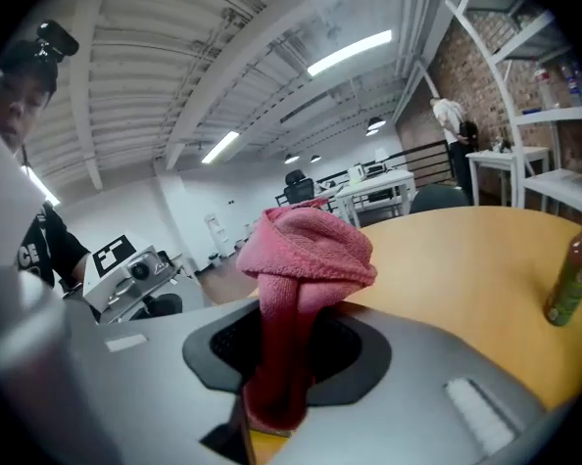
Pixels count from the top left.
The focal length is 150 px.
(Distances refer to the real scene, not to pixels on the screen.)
The Euclidean distance from point 417,244 to point 195,136 measures four hundred fourteen centimetres.
Point 413,229 and point 232,294 are two hundred thirty centimetres apart.
In camera coordinates, point 265,158 has a depth of five hundred sixty-nine centimetres.
Point 265,158 and point 177,219 sit about four hundred twenty centimetres from each other.
The distance between the camera and point 177,219 comes out to three hundred three centimetres.
